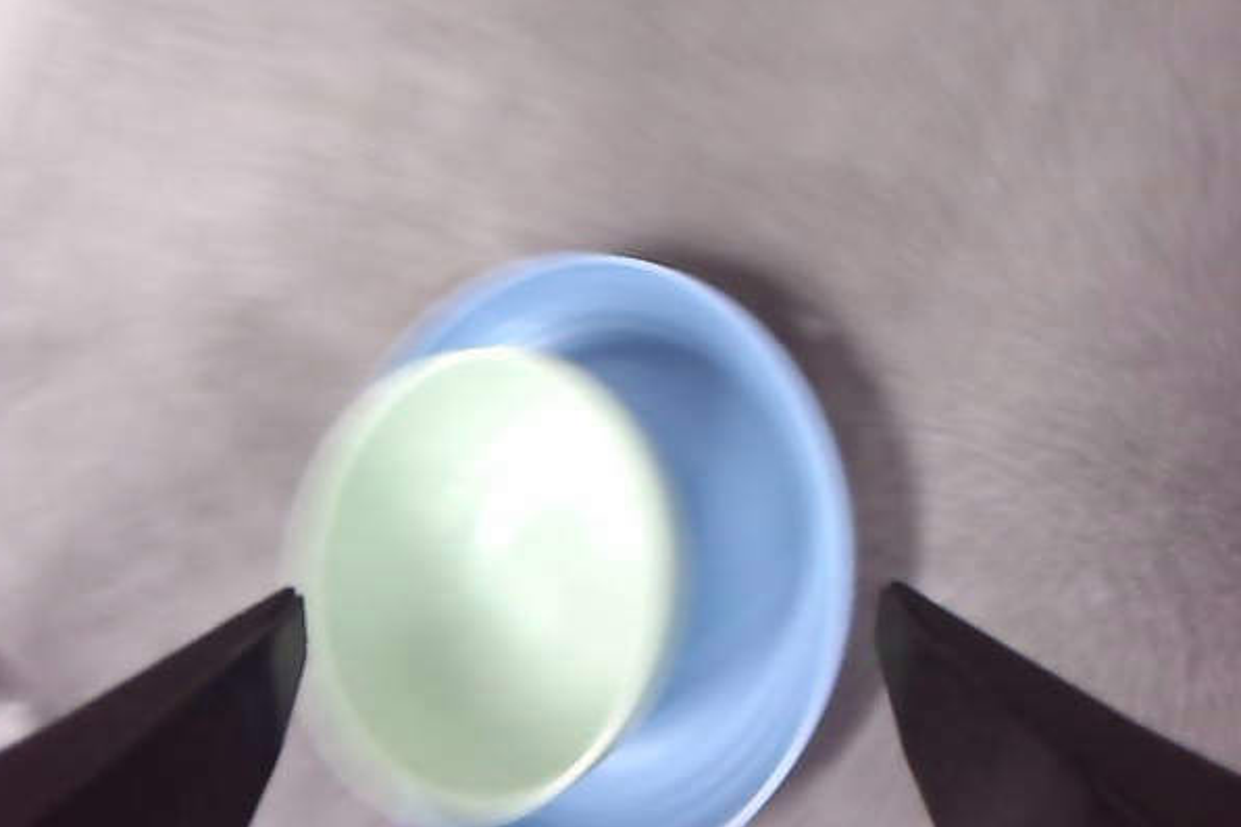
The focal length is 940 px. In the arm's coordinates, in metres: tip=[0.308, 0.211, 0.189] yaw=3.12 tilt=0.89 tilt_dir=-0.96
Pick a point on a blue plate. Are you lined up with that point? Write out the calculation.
Blue plate: pixel (729, 415)
Spot straight below the gripper: (956, 660)
Offset right in the image ≈ -0.053 m
Offset up in the image ≈ 0.070 m
Image right, in the arm's axes = (cos(yaw), sin(yaw)) = (cos(3.12), sin(3.12)) = (-1.000, 0.022)
Image up, in the arm's axes = (-sin(yaw), cos(yaw)) = (-0.022, -1.000)
Move = offset right × image right + offset up × image up = -0.053 × (-1.000, 0.022) + 0.070 × (-0.022, -1.000) = (0.051, -0.071) m
New position = tip + move = (0.308, 0.211) + (0.051, -0.071) = (0.359, 0.140) m
Length of the move = √(0.051² + (-0.071)²) = 0.087 m
Lined up (within 0.02 m)? 0.087 ≥ 0.02, so no
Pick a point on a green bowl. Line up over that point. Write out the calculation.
Green bowl: pixel (479, 548)
Spot straight below the gripper: (956, 660)
Offset right in the image ≈ -0.151 m
Offset up in the image ≈ 0.038 m
Image right, in the arm's axes = (cos(yaw), sin(yaw)) = (cos(3.12), sin(3.12)) = (-1.000, 0.022)
Image up, in the arm's axes = (-sin(yaw), cos(yaw)) = (-0.022, -1.000)
Move = offset right × image right + offset up × image up = -0.151 × (-1.000, 0.022) + 0.038 × (-0.022, -1.000) = (0.150, -0.041) m
New position = tip + move = (0.308, 0.211) + (0.150, -0.041) = (0.458, 0.170) m
Length of the move = √(0.150² + (-0.041)²) = 0.156 m
Lined up already (within 0.02 m)? 0.156 ≥ 0.02, so no
